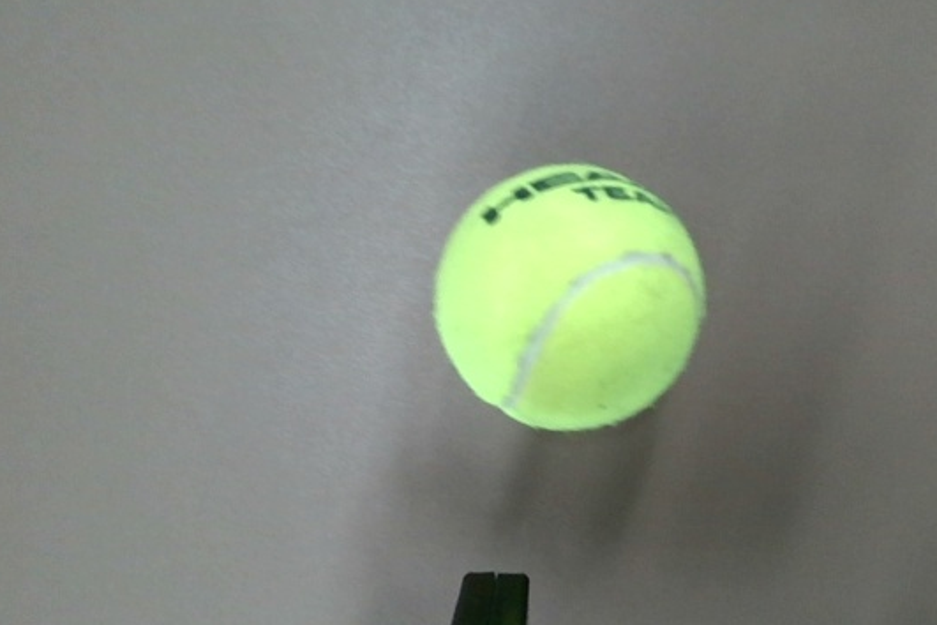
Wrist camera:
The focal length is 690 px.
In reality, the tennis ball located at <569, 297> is 6.3cm wide.
